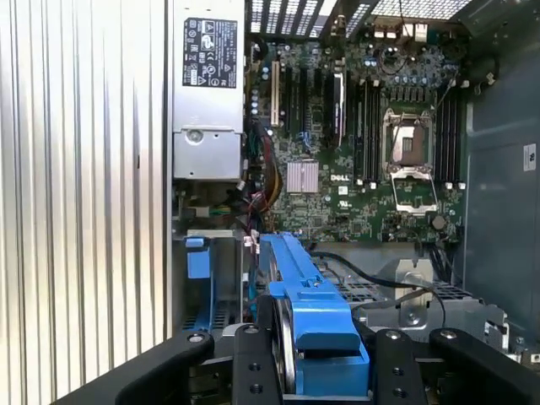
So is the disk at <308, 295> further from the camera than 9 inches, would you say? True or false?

False.

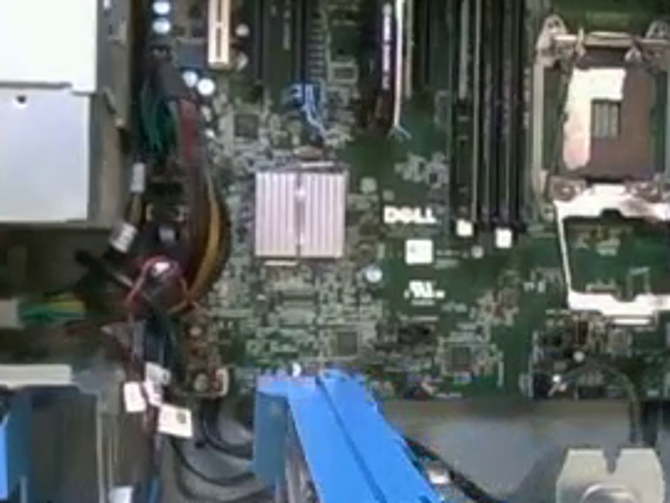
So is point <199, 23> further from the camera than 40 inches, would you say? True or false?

False.

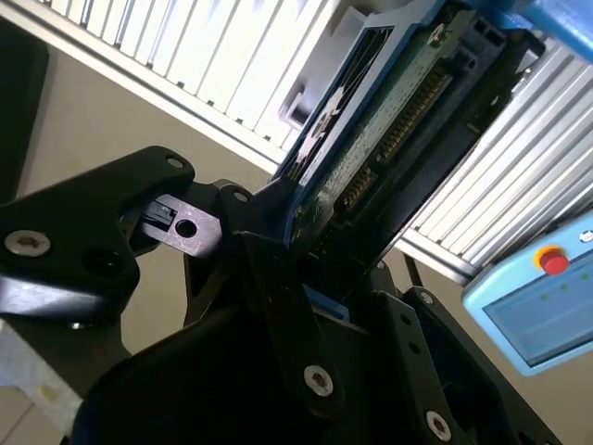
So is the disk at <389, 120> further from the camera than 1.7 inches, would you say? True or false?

True.

